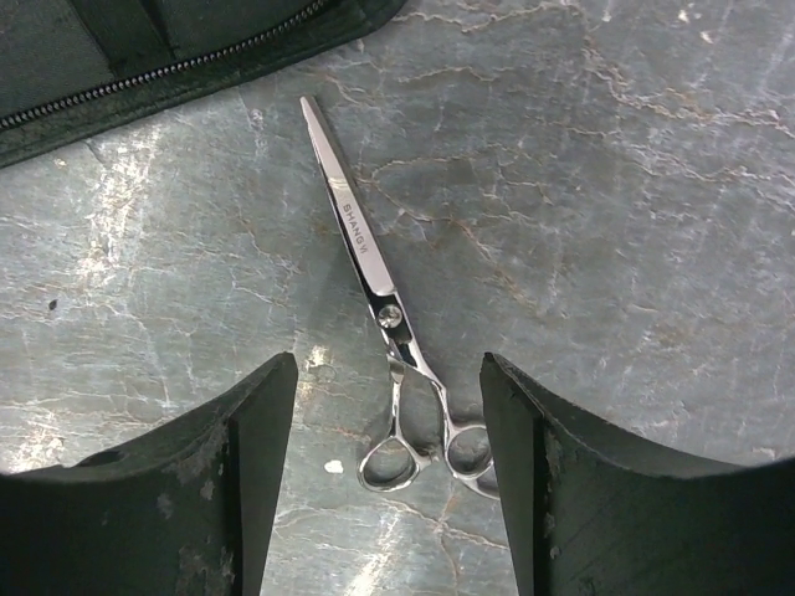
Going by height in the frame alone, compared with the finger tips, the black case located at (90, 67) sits higher.
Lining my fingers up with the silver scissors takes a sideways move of 0.005 m to the right.
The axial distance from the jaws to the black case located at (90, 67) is 0.042 m.
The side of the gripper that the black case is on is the left.
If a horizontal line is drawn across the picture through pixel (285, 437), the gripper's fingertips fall above it.
